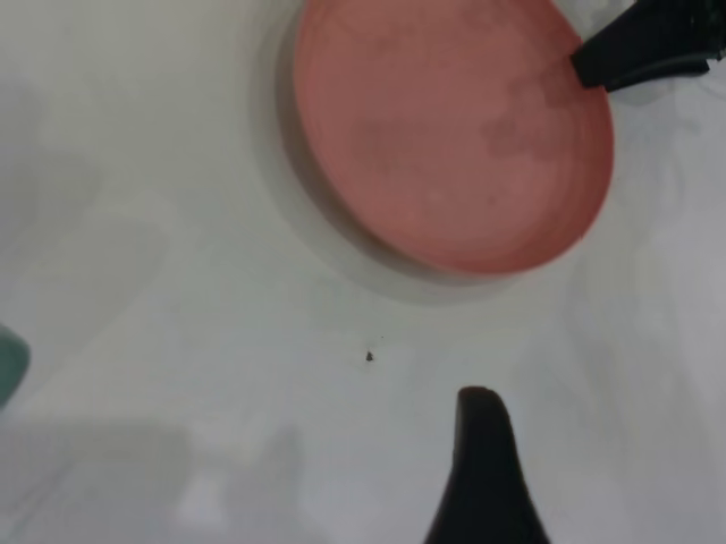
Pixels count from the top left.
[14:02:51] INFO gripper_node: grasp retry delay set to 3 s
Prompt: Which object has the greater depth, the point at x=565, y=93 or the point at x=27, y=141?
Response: the point at x=565, y=93

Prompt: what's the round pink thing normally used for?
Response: it's normally used for serving or eating food.

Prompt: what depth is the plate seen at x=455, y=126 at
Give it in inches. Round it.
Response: 16 in

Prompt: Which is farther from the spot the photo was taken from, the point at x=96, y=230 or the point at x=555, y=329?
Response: the point at x=555, y=329

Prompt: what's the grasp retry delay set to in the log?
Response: 3 s

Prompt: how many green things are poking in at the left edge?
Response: there's just one green thing at the left edge.

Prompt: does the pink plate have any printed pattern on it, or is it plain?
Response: it's plain, with no printed pattern on it.

